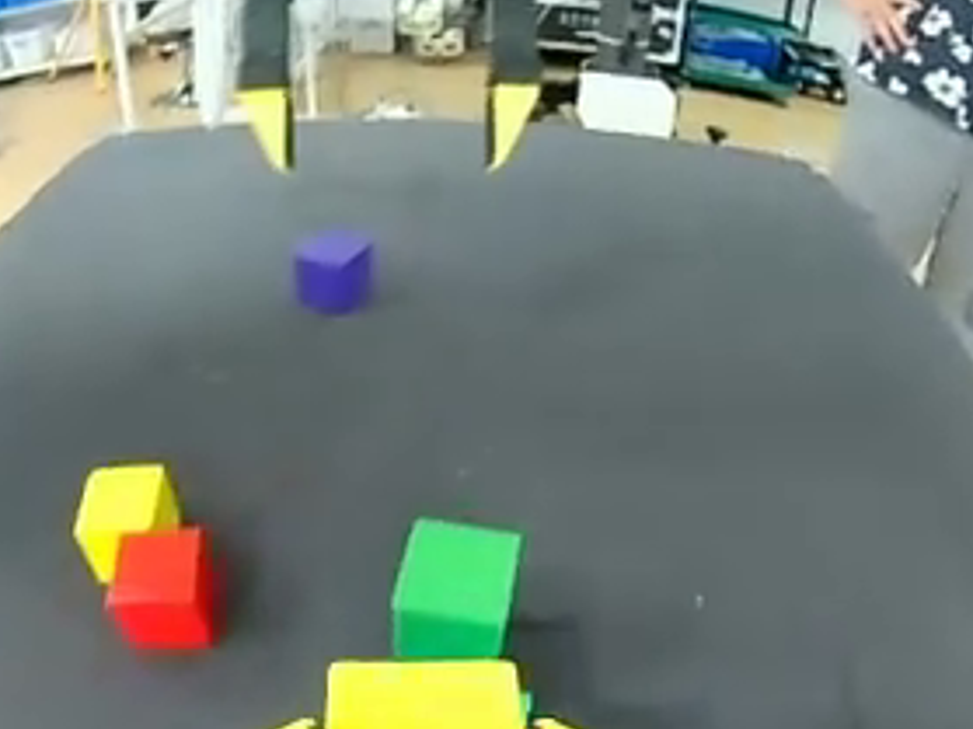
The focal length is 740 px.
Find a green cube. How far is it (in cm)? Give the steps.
Pixel: (448, 601)
Opposite edges: (395, 584), (512, 605)
Apparent span = sqrt((512 - 395)**2 + (605 - 584)**2) = 119 px
Real span ~ 3.1 cm
Depth = focal length * real span / apparent span = 740 * 3.1 / 119 = 19.3 cm
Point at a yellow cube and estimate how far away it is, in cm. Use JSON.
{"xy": [130, 497], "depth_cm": 24.9}
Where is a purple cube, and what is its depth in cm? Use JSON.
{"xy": [333, 259], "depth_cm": 36.8}
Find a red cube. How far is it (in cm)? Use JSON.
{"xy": [162, 601], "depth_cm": 22.0}
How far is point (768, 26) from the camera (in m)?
3.100
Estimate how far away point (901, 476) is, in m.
0.308
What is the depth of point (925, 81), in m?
0.722
